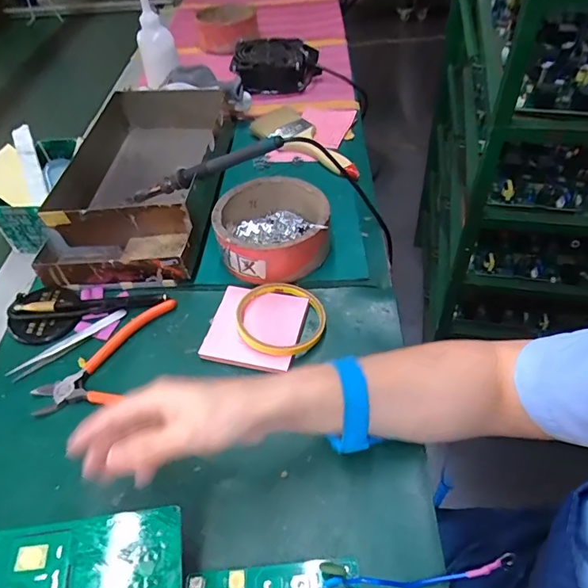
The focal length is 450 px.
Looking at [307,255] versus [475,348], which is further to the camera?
[307,255]

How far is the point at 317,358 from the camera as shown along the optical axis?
0.411 meters

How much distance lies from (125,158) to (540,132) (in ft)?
1.778

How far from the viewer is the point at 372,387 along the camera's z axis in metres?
0.312

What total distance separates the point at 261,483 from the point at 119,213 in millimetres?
302

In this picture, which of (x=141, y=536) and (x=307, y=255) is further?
(x=307, y=255)

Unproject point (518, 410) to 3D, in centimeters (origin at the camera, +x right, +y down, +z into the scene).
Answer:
(16.1, 8.3, 31.7)

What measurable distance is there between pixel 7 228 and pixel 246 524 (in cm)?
41.3

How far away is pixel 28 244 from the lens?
0.517 m

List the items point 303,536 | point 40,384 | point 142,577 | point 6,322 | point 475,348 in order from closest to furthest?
point 142,577 → point 303,536 → point 475,348 → point 40,384 → point 6,322

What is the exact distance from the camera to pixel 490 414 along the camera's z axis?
32.1cm

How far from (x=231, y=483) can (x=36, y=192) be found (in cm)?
39.9

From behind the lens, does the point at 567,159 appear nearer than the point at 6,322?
No

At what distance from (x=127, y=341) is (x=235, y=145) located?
368 millimetres

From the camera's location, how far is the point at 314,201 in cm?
50.3

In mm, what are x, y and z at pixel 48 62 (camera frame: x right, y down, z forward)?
(-601, -567, 1119)

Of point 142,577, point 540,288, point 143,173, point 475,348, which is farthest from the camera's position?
point 540,288

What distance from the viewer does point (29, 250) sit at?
52.5cm

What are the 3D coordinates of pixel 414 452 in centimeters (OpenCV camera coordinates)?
(9.4, 12.2, 34.3)

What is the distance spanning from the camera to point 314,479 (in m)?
0.339

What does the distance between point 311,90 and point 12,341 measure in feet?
1.959

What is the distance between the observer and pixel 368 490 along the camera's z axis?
1.078ft

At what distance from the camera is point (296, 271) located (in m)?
0.457
